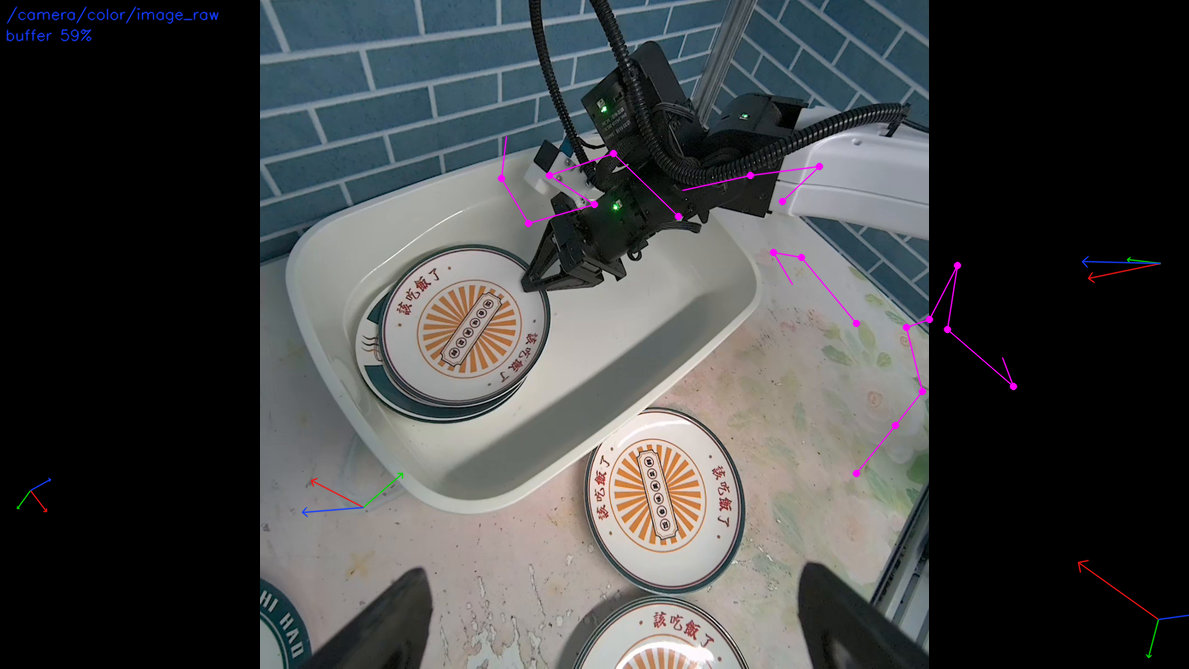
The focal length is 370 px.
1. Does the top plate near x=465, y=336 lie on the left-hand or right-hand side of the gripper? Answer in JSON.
{"value": "left"}
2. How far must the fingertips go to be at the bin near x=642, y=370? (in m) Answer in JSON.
{"value_m": 0.385}
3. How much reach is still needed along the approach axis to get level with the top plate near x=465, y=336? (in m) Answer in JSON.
{"value_m": 0.322}
